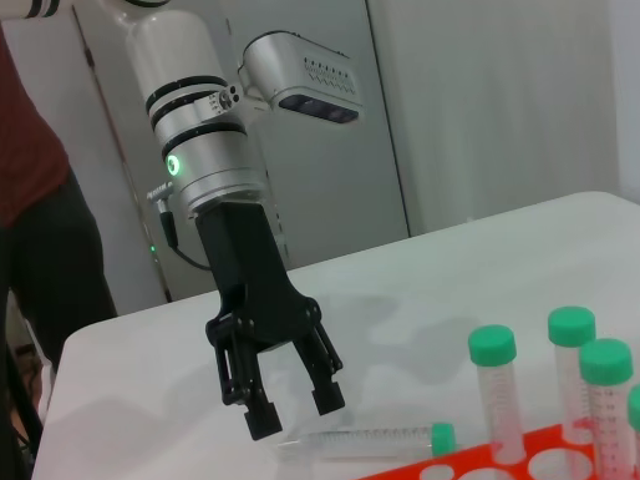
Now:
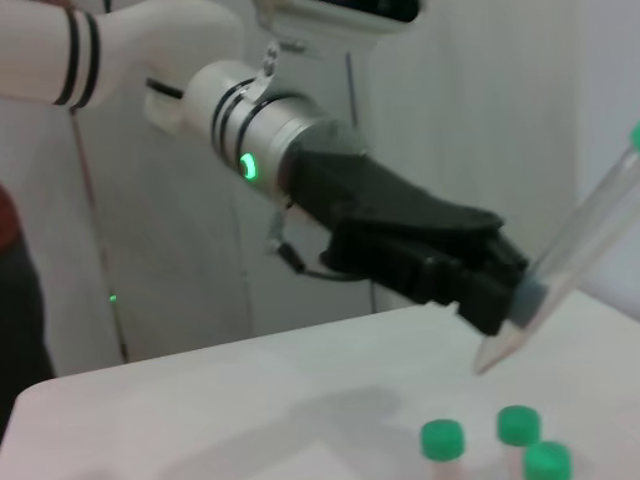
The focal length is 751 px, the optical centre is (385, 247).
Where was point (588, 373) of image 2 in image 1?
[637, 279]
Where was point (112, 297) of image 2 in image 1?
[152, 247]
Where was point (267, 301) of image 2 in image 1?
[302, 240]
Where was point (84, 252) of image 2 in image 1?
[118, 203]
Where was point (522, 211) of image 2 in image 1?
[556, 125]
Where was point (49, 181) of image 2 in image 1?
[76, 135]
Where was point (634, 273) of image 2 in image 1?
out of view
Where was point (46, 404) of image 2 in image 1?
[92, 346]
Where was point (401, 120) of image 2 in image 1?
[424, 42]
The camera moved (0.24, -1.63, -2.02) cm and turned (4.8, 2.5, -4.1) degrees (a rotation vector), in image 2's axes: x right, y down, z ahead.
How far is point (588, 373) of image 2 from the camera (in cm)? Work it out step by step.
Same point in image 1: (637, 279)
Lens distortion: small
With the camera's turn undone = (637, 279) rotated by (-4.8, -2.5, 4.1) degrees = (598, 358)
Shift in y = 358 - 373 = -15 px
Pixels from centre = 358 - 247 = 111 px
Depth = (focal length × move down - pixels from centre × move ahead) / shift = (751 × (-1.63) - 111 × (-2.02)) / (-15) = (-1224.13 - (-224.22)) / (-15) = -999.91 / (-15) = 66.7 cm
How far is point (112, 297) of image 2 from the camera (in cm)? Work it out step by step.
Same point in image 1: (152, 247)
Lens distortion: small
With the camera's turn undone = (152, 247) rotated by (-4.8, -2.5, 4.1) degrees = (113, 292)
Shift in y = 292 - 297 = -5 px, too small to triangulate
Estimated depth ≈ 205.8 cm
